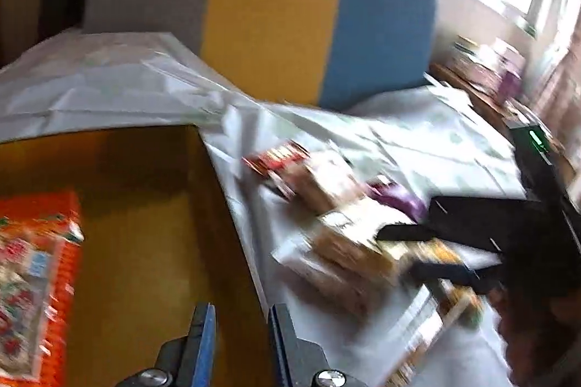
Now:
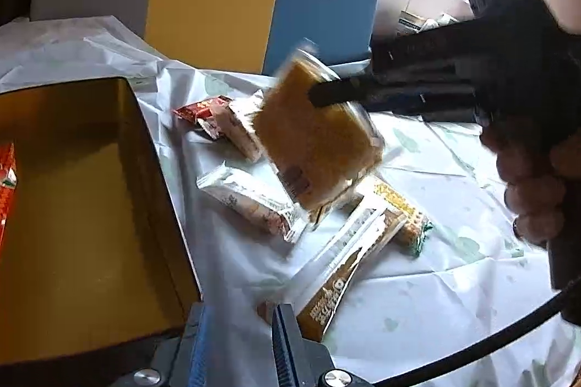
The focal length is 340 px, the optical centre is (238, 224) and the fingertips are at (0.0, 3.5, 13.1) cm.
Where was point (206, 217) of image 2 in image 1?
[283, 291]
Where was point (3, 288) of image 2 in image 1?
[73, 362]
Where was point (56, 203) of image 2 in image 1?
[126, 268]
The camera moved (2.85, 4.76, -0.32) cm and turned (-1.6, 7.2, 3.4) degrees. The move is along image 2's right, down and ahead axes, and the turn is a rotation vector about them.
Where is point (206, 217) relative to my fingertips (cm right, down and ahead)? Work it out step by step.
Match in image 1: (283, 291)
Lens distortion: small
With the camera's turn undone = (283, 291) rotated by (1.6, -7.2, -3.4) degrees = (243, 279)
Disparity in y = 279 - 217 = 62 px
Pixels from centre = 279 - 224 = 55 px
Depth = (focal length * move down - pixels from centre * move ahead) / disparity = (340 * 4.76 - 55 * (-0.32)) / 62 = (1618.4 - (-17.6)) / 62 = 1636 / 62 = 26.4 cm
Right of the camera = (x - centre x) * depth / focal length = (206 - 238) * 26.4 / 340 = -2.5 cm
Down from the camera = (y - centre y) * depth / focal length = (217 - 224) * 26.4 / 340 = -0.5 cm
Offset = (right, down, depth) - fingertips = (-2.5, -0.5, 26.4) - (0.0, 3.5, 13.1) = (-2.5, -4.0, 13.3) cm
Between the fingers? no
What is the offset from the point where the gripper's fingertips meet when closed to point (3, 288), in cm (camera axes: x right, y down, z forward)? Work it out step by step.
Match in image 1: (73, 362)
Lens distortion: too large to triangulate
Depth by eye ~ 17.7 cm
Right of the camera ~ -15.1 cm
Down from the camera ~ 4.1 cm
Offset = (right, down, depth) - fingertips = (-15.1, 4.1, 17.7) - (0.0, 3.5, 13.1) = (-15.1, 0.6, 4.6) cm
Between the fingers? no
